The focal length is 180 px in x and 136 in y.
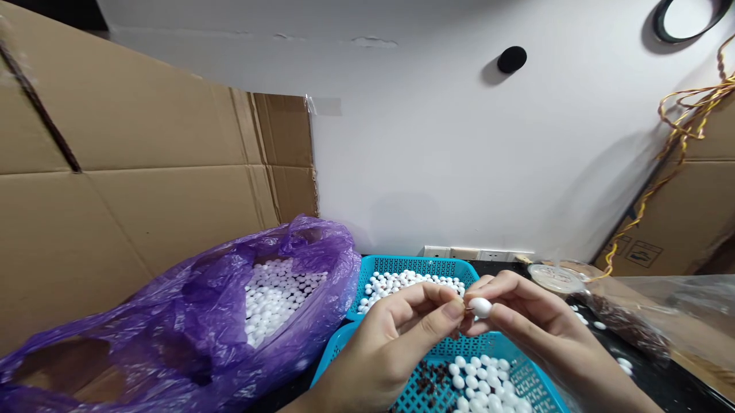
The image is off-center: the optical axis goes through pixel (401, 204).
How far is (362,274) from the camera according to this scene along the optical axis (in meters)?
0.451

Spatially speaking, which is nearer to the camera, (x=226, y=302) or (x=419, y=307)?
(x=419, y=307)

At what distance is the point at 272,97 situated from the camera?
40.0 centimetres

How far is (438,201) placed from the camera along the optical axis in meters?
0.538

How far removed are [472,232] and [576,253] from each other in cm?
34.5

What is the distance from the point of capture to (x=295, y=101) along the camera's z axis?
40.1 centimetres

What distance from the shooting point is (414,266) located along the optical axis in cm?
49.0

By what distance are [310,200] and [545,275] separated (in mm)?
610

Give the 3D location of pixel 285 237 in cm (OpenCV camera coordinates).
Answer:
(-25.9, 9.7, 40.9)

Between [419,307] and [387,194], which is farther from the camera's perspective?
[387,194]

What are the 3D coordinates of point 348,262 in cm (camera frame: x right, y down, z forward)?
(-9.1, 13.3, 31.9)

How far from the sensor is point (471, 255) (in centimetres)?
58.9

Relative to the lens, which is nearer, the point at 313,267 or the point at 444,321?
the point at 444,321

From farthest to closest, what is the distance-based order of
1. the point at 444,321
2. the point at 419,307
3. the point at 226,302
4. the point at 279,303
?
the point at 279,303 → the point at 226,302 → the point at 419,307 → the point at 444,321

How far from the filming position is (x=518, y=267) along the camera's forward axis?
58.1 centimetres

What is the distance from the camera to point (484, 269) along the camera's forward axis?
0.553m

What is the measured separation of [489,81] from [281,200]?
24.87 inches

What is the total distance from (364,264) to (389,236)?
139 mm

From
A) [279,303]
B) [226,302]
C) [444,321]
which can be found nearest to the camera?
[444,321]

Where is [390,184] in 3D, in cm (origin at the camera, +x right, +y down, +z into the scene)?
(-3.0, -7.8, 51.7)

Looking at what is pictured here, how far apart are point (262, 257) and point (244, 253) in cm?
11.2

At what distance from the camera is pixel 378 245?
1.900ft

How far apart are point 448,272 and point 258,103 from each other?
27.44 inches
